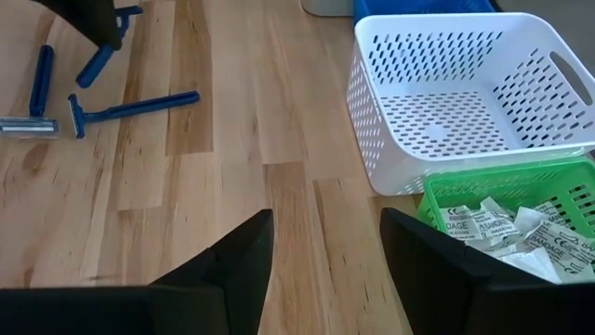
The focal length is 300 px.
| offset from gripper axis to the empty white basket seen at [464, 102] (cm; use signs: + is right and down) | [17.1, -0.5] |
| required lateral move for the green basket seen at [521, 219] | right |
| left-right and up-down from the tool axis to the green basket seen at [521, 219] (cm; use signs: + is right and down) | [17.2, 7.3] |
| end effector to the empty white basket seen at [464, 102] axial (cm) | 24.7 |
